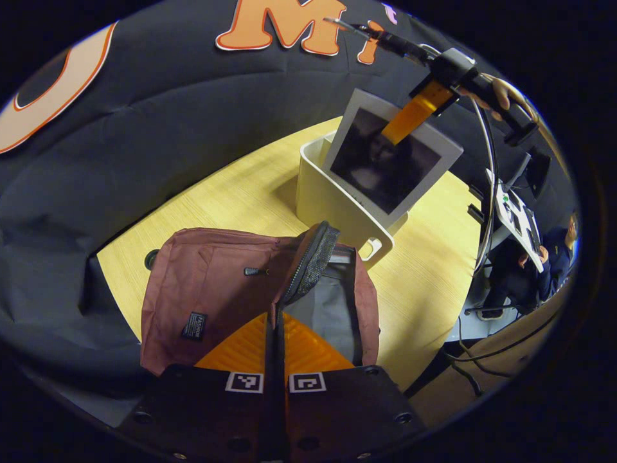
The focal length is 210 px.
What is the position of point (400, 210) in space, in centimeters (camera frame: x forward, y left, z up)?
(28.9, -14.1, 3.5)

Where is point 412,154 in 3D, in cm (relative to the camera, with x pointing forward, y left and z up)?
(22.3, -13.8, 11.0)

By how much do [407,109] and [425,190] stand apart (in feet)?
0.388

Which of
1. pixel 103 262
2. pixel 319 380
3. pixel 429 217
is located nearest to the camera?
pixel 319 380

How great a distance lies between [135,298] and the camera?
0.930ft

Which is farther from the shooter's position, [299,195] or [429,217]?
[429,217]

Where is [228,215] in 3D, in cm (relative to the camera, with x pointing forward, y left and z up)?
(45.1, 18.5, 4.5)

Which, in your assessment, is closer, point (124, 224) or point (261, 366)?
point (261, 366)

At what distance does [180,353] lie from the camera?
184mm

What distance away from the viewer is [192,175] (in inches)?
16.53

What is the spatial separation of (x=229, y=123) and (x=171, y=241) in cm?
32.1

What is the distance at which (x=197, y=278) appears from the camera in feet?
0.852

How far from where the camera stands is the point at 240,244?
307 mm

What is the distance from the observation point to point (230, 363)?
0.073m

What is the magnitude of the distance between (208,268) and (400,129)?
0.342 meters

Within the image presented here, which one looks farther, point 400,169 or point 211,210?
point 211,210

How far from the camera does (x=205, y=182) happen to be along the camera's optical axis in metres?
0.497

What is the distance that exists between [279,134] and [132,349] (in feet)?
2.657

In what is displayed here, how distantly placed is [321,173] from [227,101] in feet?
0.856

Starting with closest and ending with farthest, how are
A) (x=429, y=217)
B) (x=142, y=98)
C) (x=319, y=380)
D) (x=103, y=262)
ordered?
(x=319, y=380), (x=142, y=98), (x=103, y=262), (x=429, y=217)

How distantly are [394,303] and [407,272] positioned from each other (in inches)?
3.73

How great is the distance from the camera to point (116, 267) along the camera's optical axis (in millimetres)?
302

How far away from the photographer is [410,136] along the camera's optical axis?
0.684ft
